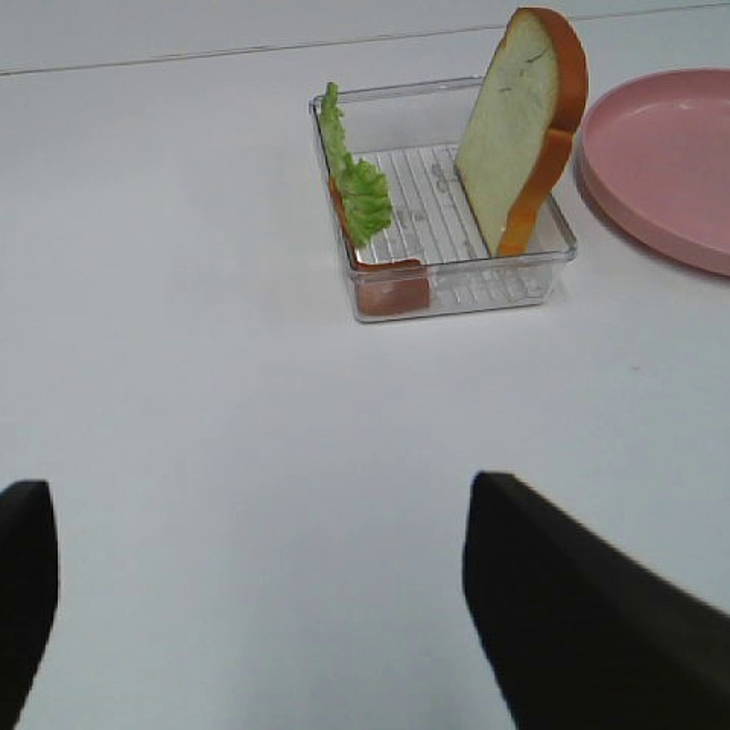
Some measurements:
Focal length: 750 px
how far is the bread at pixel (x=514, y=148) off the gripper line vertically in the hand cam Answer: Nudge it 1.4 cm up.
How far ahead, along the approach direction, is the lettuce leaf from the gripper fingers? Answer: The lettuce leaf: 38.9 cm.
The bread at pixel (x=514, y=148), left or right of the fingertips, and how much? Answer: It's 16.3 cm to the right.
Suppose you drive the end effector forward by 70 cm. Would you still come up short of the bread at pixel (x=514, y=148)? Answer: no
